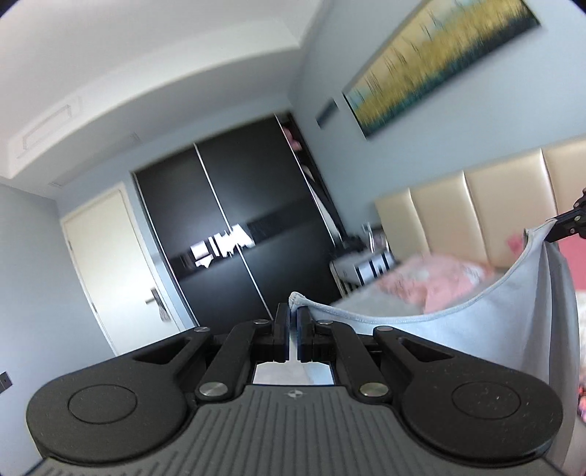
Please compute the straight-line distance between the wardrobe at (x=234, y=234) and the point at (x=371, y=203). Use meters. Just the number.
1.31
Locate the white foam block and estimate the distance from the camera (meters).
no white foam block in this image
